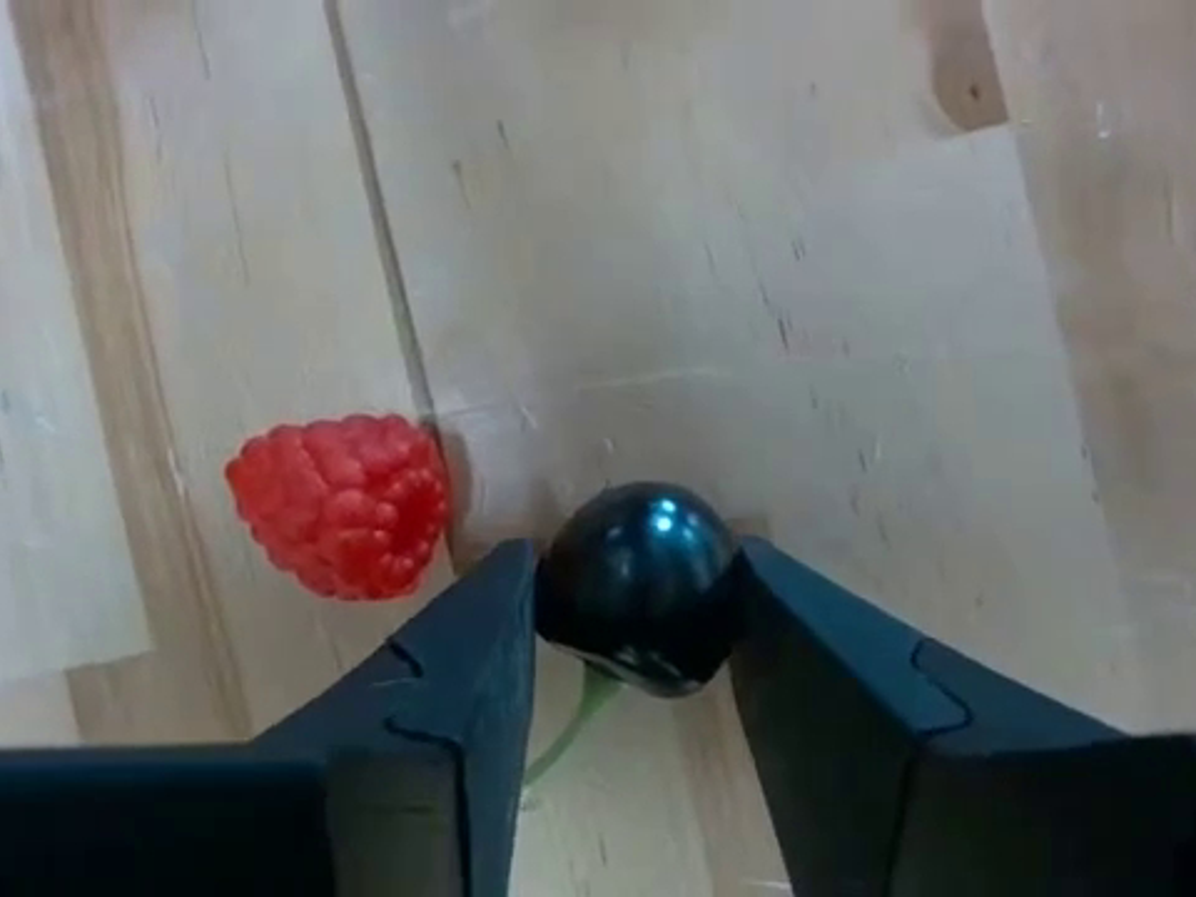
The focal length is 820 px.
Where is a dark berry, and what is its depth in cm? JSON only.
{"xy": [639, 581], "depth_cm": 9.2}
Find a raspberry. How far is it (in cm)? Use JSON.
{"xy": [342, 507], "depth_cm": 9.3}
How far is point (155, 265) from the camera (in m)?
0.111
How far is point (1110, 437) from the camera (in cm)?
10.7
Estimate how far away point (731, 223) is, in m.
0.109
